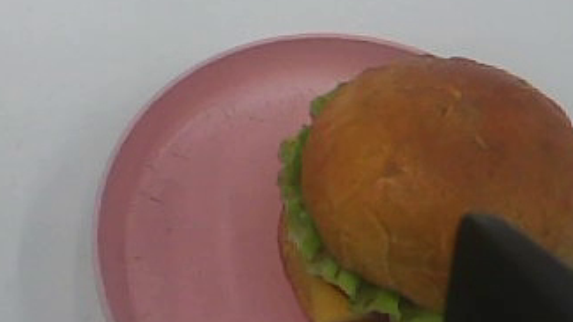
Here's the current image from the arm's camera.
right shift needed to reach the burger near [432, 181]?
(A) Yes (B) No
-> A
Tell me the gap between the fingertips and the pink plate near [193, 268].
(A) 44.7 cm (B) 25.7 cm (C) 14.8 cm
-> B
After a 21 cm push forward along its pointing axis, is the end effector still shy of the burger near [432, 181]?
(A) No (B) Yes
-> A
